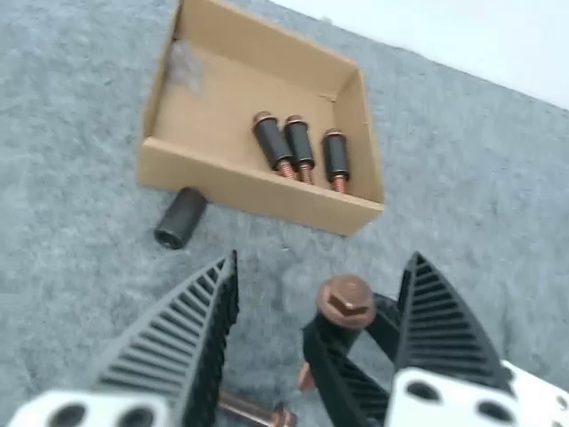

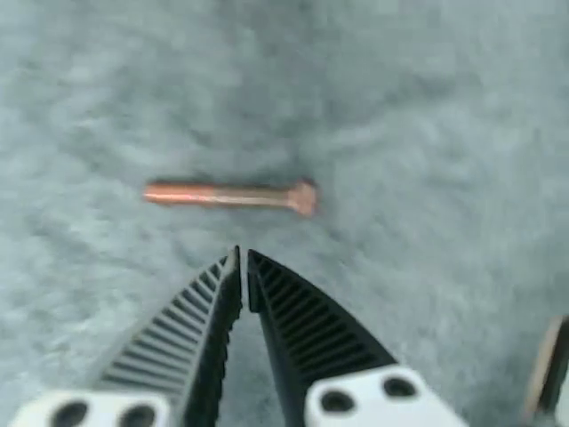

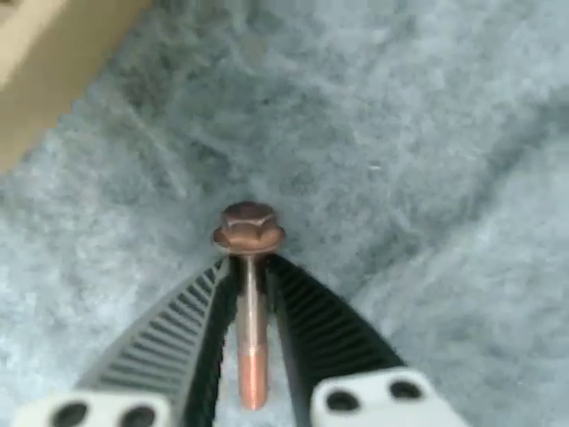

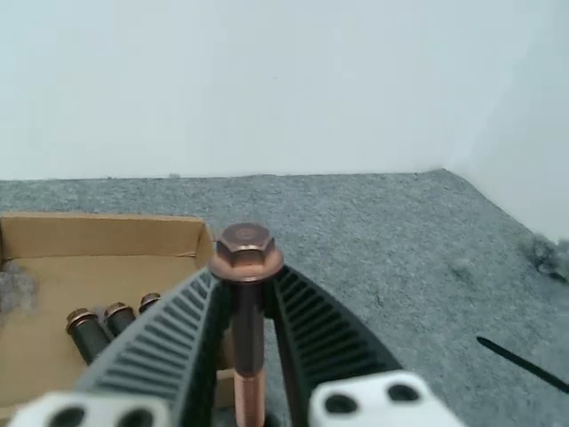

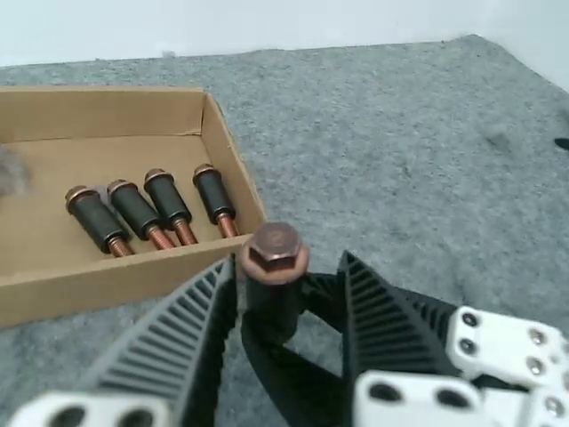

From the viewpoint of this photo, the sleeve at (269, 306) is 13.0 centimeters away.
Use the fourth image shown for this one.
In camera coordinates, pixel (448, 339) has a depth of 41.5 centimeters.
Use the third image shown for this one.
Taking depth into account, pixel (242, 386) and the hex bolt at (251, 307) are 3.6 centimeters apart.
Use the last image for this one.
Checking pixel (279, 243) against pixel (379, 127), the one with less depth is pixel (279, 243).
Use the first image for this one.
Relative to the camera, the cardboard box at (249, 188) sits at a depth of 24.5 centimeters.
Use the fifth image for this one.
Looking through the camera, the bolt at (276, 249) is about 12.0 centimeters away.
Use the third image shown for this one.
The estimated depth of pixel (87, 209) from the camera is 13.8 centimeters.
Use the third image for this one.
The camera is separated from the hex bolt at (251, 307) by 12.3 centimeters.
